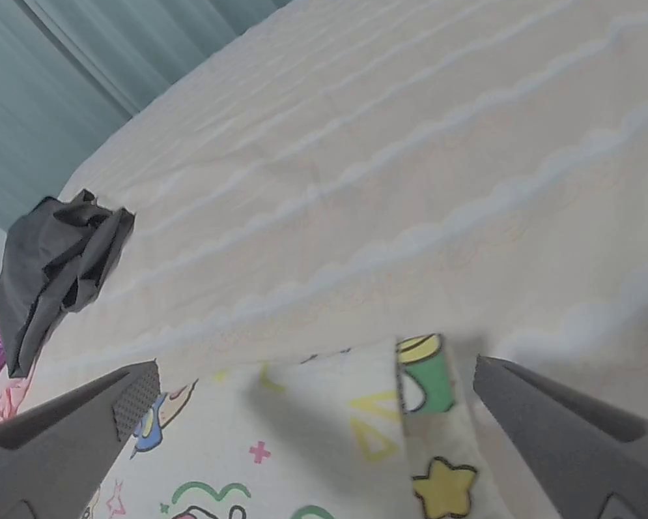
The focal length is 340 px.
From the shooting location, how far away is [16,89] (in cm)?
114.2

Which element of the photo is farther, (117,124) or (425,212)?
(117,124)

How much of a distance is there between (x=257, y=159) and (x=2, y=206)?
2.49m

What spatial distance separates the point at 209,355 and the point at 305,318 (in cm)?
7.4

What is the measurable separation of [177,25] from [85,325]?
1.31m

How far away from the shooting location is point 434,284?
16.0cm

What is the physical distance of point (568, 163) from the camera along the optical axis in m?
0.15

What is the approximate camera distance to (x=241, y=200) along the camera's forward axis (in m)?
0.29

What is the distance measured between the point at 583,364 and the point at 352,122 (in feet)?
0.78

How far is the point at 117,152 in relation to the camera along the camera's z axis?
85.6 cm

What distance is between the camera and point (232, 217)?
28.7 centimetres

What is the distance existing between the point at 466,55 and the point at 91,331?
1.493ft

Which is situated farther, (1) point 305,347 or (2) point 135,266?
(2) point 135,266

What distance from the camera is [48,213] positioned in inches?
19.28

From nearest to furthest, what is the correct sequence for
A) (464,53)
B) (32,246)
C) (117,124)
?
(464,53) → (32,246) → (117,124)

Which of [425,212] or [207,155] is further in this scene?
[207,155]

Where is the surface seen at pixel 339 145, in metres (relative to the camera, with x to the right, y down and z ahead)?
(0.013, -0.091, 0.261)

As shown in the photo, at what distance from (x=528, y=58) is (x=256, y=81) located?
40.9cm

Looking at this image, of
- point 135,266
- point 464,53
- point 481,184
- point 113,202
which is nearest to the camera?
point 481,184

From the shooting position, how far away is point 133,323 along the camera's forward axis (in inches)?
11.00

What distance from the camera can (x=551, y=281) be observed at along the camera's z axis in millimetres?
130

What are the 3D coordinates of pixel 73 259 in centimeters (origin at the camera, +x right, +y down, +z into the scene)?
(-35.4, 1.2, 41.1)

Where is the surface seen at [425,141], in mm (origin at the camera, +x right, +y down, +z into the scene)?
(69, -77, 212)
